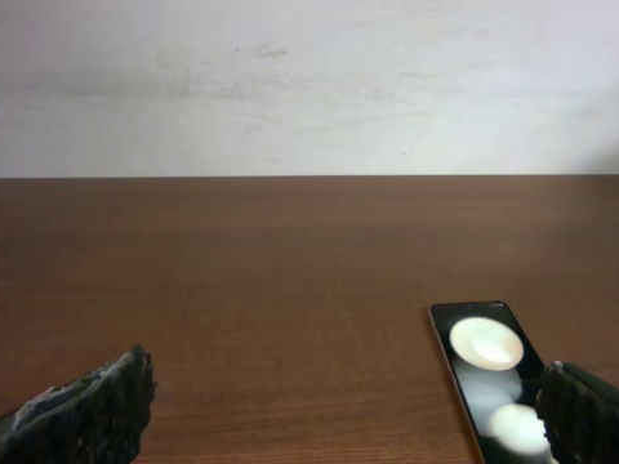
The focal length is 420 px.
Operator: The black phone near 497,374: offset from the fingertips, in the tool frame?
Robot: right 10.3 cm, down 15.2 cm, forward 15.5 cm
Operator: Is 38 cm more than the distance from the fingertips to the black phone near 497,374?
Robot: yes
